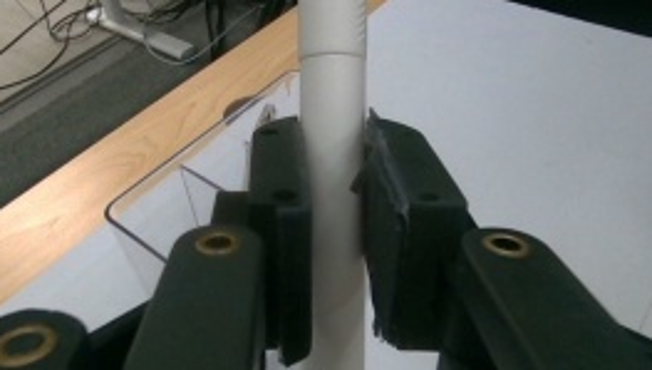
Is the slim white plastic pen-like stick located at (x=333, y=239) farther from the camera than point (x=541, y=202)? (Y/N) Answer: N.
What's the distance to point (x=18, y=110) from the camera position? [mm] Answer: Maybe 1507 mm.
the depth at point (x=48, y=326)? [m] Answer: Around 0.064 m.
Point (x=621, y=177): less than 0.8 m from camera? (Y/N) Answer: Y.
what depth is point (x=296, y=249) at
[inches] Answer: About 3.4 in from the camera.
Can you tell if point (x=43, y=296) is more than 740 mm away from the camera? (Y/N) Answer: N.
